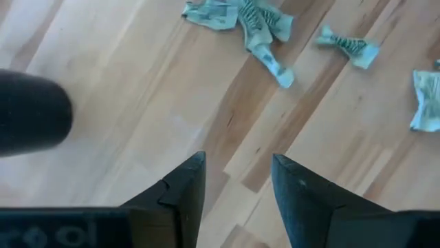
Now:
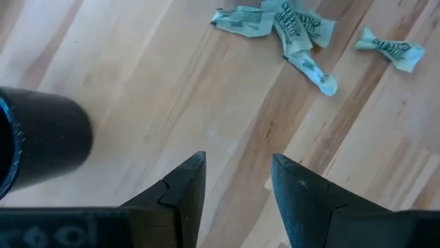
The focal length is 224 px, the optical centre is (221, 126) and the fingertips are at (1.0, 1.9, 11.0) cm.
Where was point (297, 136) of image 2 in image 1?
[256, 126]
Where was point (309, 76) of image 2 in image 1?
[270, 68]
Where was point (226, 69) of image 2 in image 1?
[193, 59]
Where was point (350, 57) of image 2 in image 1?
[310, 52]
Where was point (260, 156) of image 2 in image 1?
[221, 142]
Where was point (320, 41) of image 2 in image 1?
[281, 35]
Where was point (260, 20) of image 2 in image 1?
[226, 13]
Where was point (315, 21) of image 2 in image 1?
[275, 16]
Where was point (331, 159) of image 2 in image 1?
[287, 148]
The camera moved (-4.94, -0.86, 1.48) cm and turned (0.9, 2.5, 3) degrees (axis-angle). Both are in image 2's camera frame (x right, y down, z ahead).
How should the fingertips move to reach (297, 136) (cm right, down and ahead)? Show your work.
Same point in image 1: (256, 126)
Lens distortion: small
With the camera's turn undone = (256, 126) rotated by (-0.9, -2.5, -3) degrees = (246, 128)
Shift in x = 246 − 297 = -51 px
Pixels from centre = 246 − 221 = 25 px
Depth = (focal length × move right − pixels from centre × move ahead) / shift = (224 × (-4.94) − 25 × 1.48) / (-51) = (-1106.56 − 37) / (-51) = -1143.56 / (-51) = 22.4 cm
Right of the camera = (x − centre x) × depth / focal length = (297 − 221) × 22.4 / 224 = 7.6 cm
Down from the camera = (y − centre y) × depth / focal length = (136 − 126) × 22.4 / 224 = 1.0 cm
Offset = (right, down, depth) − fingertips = (7.6, 1.0, 22.4) − (1.0, 1.9, 11.0) = (6.6, -0.9, 11.4) cm
Would closing now pinch that exact spot? no
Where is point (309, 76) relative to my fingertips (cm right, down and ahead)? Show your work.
Same point in image 1: (270, 68)
Lens distortion: small
With the camera's turn undone = (270, 68) rotated by (-0.9, -2.5, -3) degrees = (257, 70)
Shift in x = 257 − 309 = -52 px
Pixels from centre = 257 − 221 = 36 px
Depth = (focal length × move right − pixels from centre × move ahead) / shift = (224 × (-4.94) − 36 × 1.48) / (-52) = (-1106.56 − 53.28) / (-52) = -1159.84 / (-52) = 22.3 cm
Right of the camera = (x − centre x) × depth / focal length = (309 − 221) × 22.3 / 224 = 8.8 cm
Down from the camera = (y − centre y) × depth / focal length = (76 − 126) × 22.3 / 224 = -5.0 cm
Offset = (right, down, depth) − fingertips = (8.8, -5.0, 22.3) − (1.0, 1.9, 11.0) = (7.8, -6.9, 11.3) cm
Would closing now pinch that exact spot? no
